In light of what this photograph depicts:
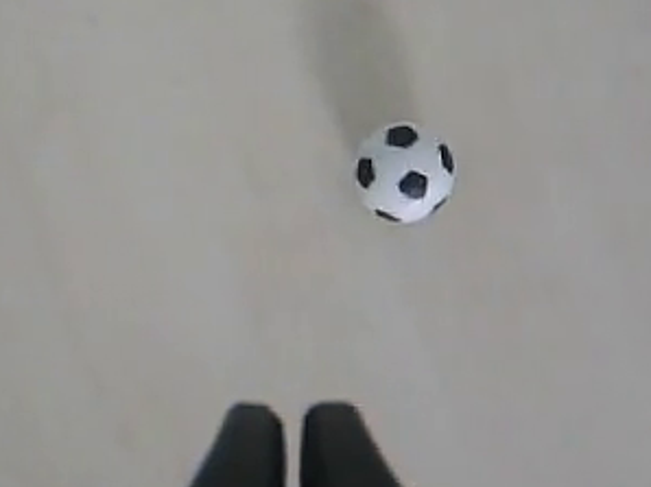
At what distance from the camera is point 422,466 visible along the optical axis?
14.99 inches

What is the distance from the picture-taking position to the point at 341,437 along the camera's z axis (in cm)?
10.8

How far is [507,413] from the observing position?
38.4 cm

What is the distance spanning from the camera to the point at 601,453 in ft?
1.26

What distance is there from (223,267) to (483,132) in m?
0.11

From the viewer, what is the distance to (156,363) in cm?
38.3

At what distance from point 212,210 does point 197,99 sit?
1.68 inches

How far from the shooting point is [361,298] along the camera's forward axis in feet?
1.27

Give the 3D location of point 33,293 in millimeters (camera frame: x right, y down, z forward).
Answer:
(-104, 18, 385)

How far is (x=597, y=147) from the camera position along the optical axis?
400 millimetres

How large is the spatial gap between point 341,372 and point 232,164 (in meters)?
0.09

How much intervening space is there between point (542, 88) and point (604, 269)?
2.79 inches

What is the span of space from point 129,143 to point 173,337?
0.241 feet

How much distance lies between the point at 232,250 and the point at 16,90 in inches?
3.95

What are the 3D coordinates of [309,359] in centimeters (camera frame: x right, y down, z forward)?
(-0.6, 4.1, 38.5)

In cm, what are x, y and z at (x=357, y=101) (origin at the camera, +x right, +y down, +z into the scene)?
(1.2, -5.3, 39.9)

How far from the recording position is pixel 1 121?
0.39 m

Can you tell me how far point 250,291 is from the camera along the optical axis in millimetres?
388
